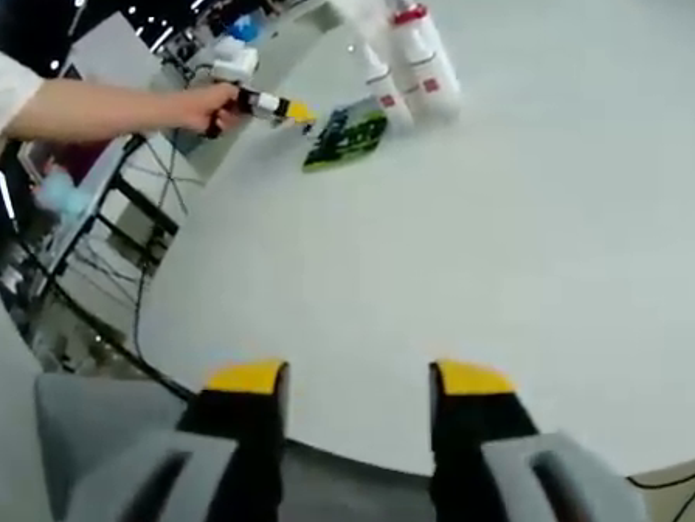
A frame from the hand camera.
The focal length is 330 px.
Does the gap between the lens and the white table located at (582, 167) exceed 10 centimeters?
(1) Yes
(2) No
1

Who's closer to the camera, the spot at (301, 210) or the spot at (478, 277)?
(1) the spot at (478, 277)
(2) the spot at (301, 210)
1

How far is the spot at (365, 22) from where the picture was taken?
(1) 39 centimeters
(2) 28 centimeters
(3) 55 centimeters
2

How far away does the spot at (461, 313) sit from the point where this was shot?
(1) 14 centimeters
(2) 9 centimeters
(3) 21 centimeters
(4) 33 centimeters
3

